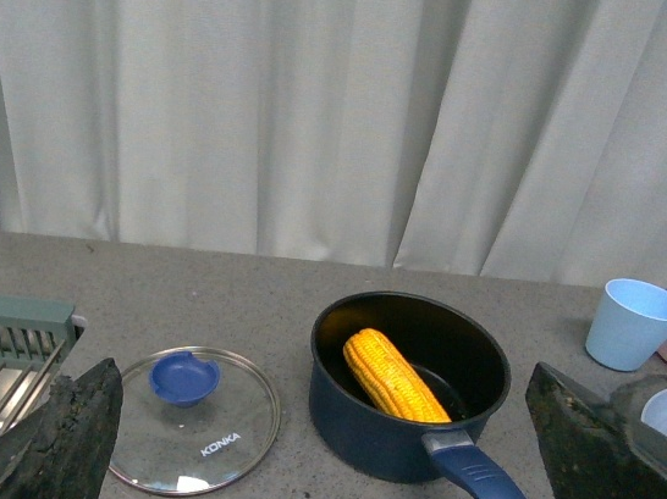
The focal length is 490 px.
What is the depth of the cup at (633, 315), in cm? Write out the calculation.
Actual size ≈ 10.4 cm
Opposite edges: (616, 369), (645, 282)
Size in the image = √((645 - 616)² + (369 - 282)²) = 92 px
Depth = focal length · actual size / size in the image = 490 · 10.4 / 92 = 55.4 cm
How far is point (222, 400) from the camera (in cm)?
47.7
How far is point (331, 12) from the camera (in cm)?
54.0
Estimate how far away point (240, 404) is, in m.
0.473
